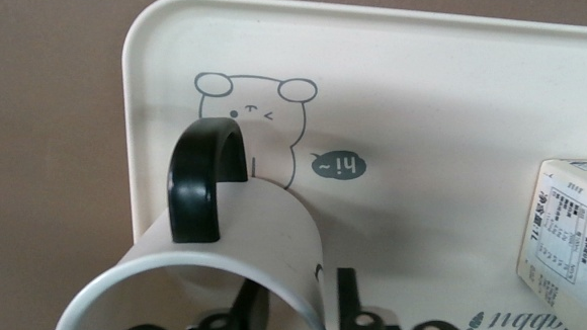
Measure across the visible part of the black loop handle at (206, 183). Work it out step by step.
Actual size ≈ 4.6 cm
Opposite edges: (206, 118), (206, 242)
Apparent size = 242 - 118 = 124 px
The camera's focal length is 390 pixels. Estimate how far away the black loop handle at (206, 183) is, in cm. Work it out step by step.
Depth = focal length * actual size / apparent size = 390 * 4.6 / 124 = 14.5 cm
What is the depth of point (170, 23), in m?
0.184
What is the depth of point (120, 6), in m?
0.183
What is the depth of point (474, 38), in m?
0.191
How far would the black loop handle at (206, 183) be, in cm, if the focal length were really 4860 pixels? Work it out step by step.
Depth = focal length * actual size / apparent size = 4860 * 4.6 / 124 = 180.3 cm
